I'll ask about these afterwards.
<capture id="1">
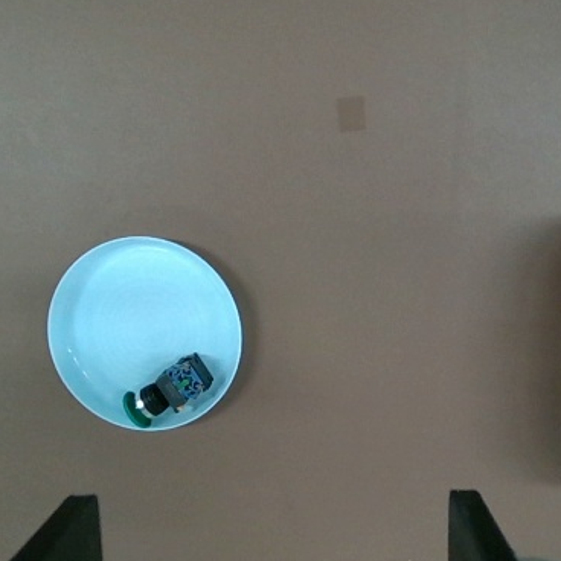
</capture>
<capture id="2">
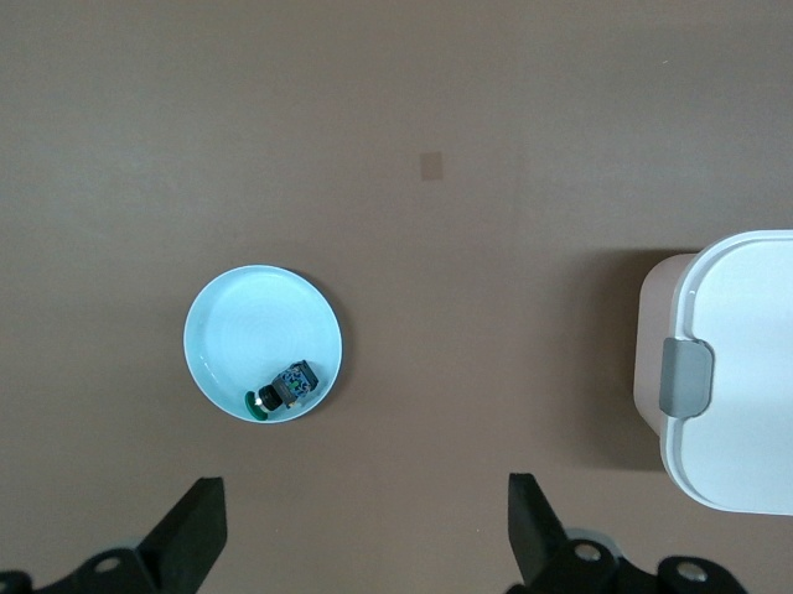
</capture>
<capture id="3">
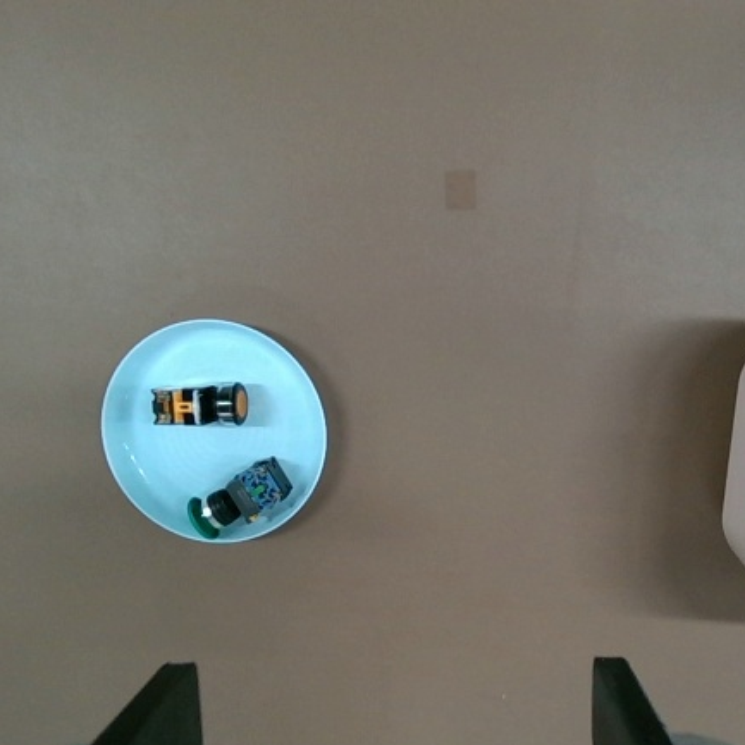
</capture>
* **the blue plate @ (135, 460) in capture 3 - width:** 18.8 centimetres
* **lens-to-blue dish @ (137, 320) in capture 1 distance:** 56.5 centimetres
